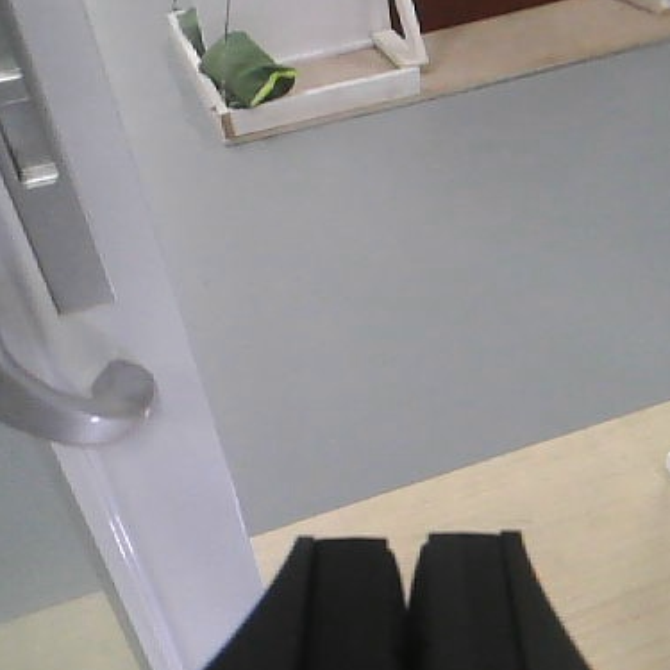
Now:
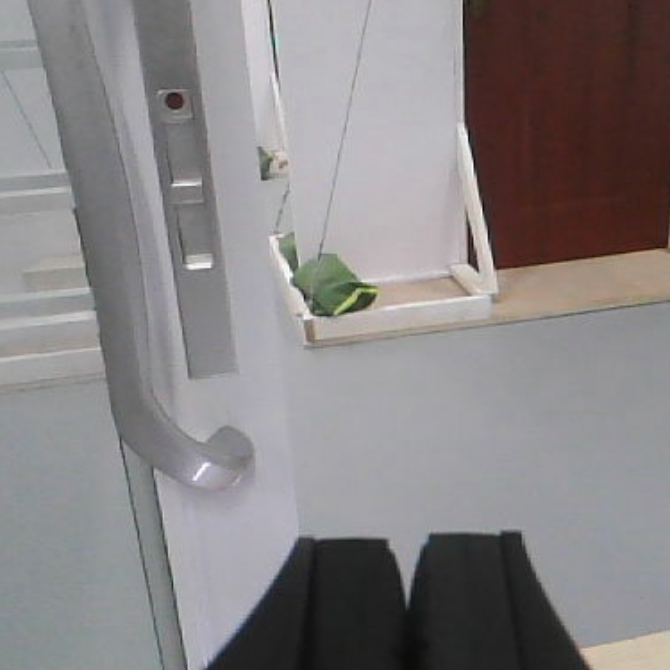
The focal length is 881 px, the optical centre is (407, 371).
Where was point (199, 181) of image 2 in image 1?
[17, 73]
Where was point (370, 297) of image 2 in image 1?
[289, 81]
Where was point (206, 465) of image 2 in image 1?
[98, 420]
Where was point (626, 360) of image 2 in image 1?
[566, 129]
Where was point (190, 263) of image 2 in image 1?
[28, 178]
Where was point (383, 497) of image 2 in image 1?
[325, 307]
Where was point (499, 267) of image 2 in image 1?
[426, 30]
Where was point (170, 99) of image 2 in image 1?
out of view
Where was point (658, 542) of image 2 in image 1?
[605, 326]
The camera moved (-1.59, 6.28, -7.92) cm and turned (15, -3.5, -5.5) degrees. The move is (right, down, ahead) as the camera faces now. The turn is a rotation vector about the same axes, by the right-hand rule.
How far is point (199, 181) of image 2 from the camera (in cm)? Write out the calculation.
Match in image 1: (17, 73)
Lens distortion: small
Corrected for the turn = (17, 73) rotated by (-15, 3.5, 5.5) degrees = (116, 288)
Shift in y = 288 - 181 = 107 px
Pixels from centre = 288 - 371 = -83 px
Depth = (focal length × move down - pixels from centre × move ahead) / shift = (881 × 6.28 - (-83) × (-7.92)) / 107 = (5532.68 - 657.36) / 107 = 4875.32 / 107 = 45.6 cm
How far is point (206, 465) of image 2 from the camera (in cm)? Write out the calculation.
Match in image 1: (98, 420)
Lens distortion: small
Corrected for the turn = (98, 420) rotated by (-15, 3.5, 5.5) degrees = (130, 628)
Shift in y = 628 - 465 = 163 px
Pixels from centre = 628 - 371 = 257 px
Depth = (focal length × move down - pixels from centre × move ahead) / shift = (881 × 6.28 - 257 × (-7.92)) / 163 = (5532.68 - (-2035.44)) / 163 = 7568.12 / 163 = 46.4 cm
